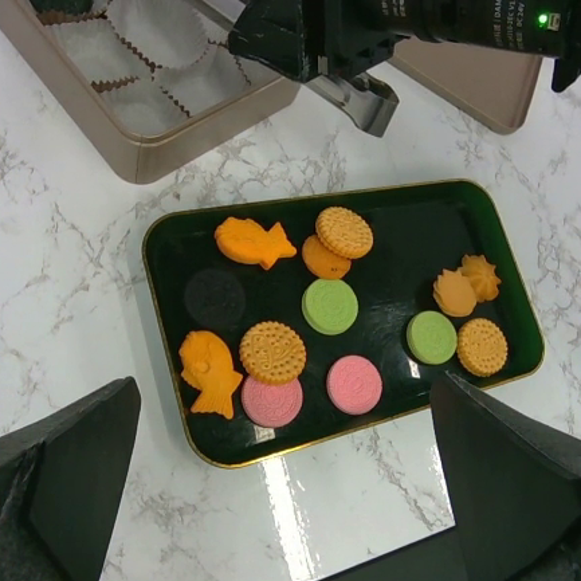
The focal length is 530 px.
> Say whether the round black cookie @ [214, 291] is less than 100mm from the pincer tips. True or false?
false
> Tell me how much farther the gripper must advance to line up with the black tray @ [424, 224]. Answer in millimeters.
around 283mm
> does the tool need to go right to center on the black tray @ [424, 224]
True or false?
true
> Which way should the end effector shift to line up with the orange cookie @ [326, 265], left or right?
right
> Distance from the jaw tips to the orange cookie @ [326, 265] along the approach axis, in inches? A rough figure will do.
around 8in
